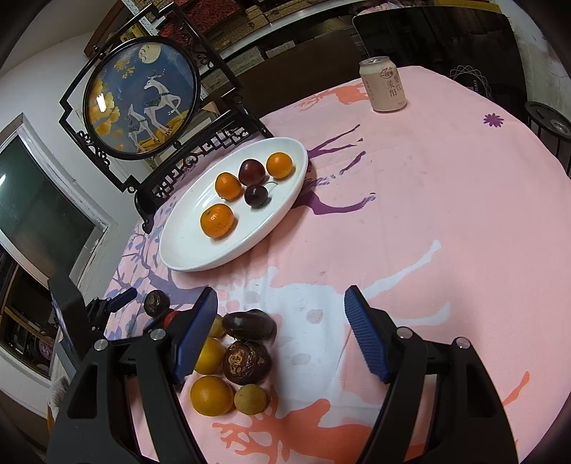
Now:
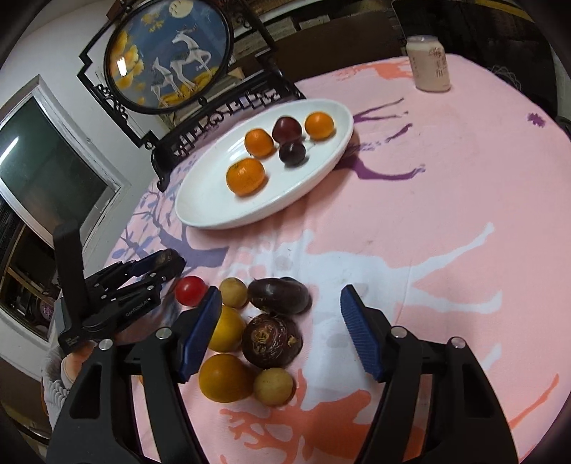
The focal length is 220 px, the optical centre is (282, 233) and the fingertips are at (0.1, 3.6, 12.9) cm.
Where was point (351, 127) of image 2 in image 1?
[306, 164]
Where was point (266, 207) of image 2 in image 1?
[236, 249]
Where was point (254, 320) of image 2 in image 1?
[231, 346]
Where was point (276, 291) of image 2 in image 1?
[242, 322]
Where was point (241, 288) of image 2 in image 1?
[219, 321]
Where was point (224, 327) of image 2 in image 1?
[207, 355]
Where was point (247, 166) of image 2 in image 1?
[217, 212]
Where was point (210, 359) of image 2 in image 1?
[198, 380]
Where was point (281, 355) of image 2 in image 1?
[253, 374]
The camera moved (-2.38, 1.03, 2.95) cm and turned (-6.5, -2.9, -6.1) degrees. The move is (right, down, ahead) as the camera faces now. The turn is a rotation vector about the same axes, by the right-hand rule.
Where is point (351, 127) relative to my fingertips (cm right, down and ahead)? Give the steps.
Match in image 1: (306, 164)
Lens distortion: too large to triangulate
Depth by eye: about 19.4 cm
Right of the camera: about 6.9 cm
Down from the camera: about -10.6 cm
From the fingertips = (right, down, depth) - fingertips = (6.9, -10.6, 19.4) - (0.1, 3.6, 12.9) = (6.8, -14.2, 6.5) cm
Would closing now pinch that exact spot? no
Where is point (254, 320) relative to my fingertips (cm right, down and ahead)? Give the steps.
Match in image 1: (231, 346)
Lens distortion: too large to triangulate
Depth by eye: about 14.2 cm
Right of the camera: about -1.9 cm
Down from the camera: about 6.0 cm
From the fingertips = (right, down, depth) - fingertips = (-1.9, 6.0, 14.2) - (0.1, 3.6, 12.9) = (-2.0, 2.4, 1.3) cm
Would closing now pinch that exact spot? no
